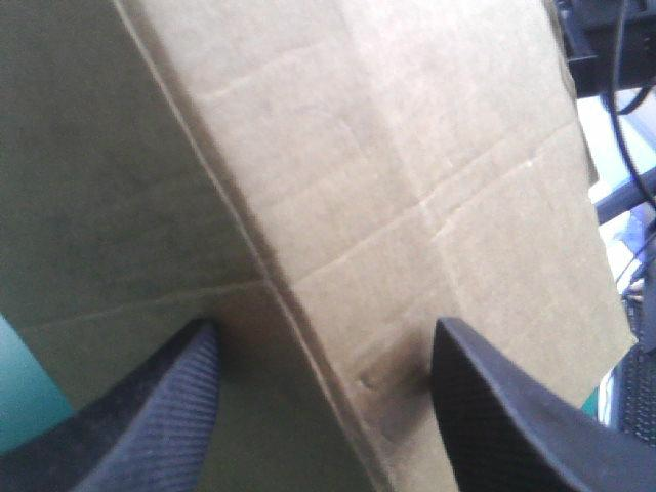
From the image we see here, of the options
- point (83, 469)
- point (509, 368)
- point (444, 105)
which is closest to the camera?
point (83, 469)

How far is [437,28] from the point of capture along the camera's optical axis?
146 millimetres

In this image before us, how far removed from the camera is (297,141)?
4.27 inches

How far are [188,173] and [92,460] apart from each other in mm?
53

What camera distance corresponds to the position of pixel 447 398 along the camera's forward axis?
4.23 inches

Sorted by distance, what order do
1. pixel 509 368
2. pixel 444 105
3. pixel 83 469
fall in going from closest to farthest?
pixel 83 469, pixel 509 368, pixel 444 105

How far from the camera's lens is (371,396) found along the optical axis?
115mm

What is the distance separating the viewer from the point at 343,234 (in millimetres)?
115

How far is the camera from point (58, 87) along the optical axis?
10.8 cm

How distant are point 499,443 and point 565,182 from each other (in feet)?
0.433

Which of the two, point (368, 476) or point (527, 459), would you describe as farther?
point (368, 476)

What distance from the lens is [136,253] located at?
0.392ft

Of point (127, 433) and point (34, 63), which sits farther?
point (34, 63)

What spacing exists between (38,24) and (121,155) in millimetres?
30

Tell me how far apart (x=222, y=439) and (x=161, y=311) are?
0.041 m

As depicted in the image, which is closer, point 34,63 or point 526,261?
point 34,63

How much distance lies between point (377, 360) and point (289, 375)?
0.021m

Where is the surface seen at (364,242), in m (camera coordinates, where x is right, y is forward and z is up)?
(0.010, 0.118, -0.005)

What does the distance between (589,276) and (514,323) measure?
58 mm

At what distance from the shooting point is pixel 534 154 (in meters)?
0.175

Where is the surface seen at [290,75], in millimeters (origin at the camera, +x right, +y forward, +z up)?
(-7, 109, 31)

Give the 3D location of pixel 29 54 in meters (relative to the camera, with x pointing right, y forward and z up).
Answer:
(-0.062, 0.108, 0.035)

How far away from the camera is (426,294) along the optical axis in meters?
0.131
